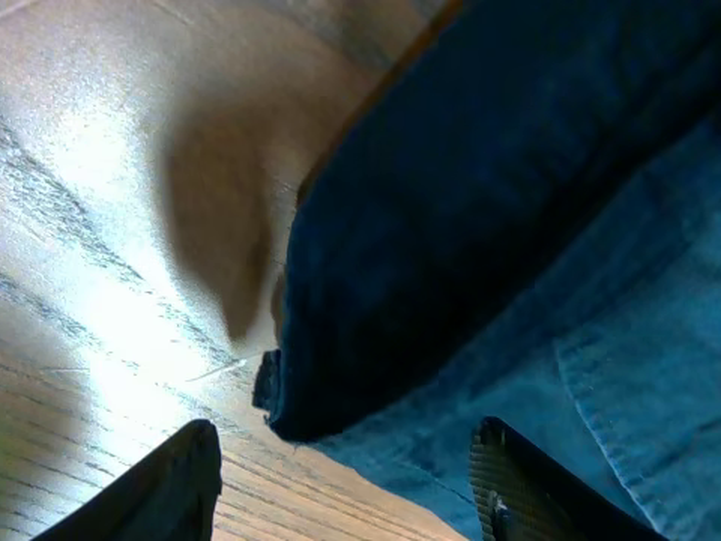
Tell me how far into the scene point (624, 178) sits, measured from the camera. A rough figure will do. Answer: 10cm
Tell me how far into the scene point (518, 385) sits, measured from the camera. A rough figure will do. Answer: 11cm
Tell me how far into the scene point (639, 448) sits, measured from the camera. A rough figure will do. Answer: 13cm
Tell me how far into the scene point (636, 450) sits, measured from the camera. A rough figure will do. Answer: 13cm
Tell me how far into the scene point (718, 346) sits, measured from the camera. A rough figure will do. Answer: 12cm
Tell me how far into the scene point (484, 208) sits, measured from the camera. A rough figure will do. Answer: 10cm
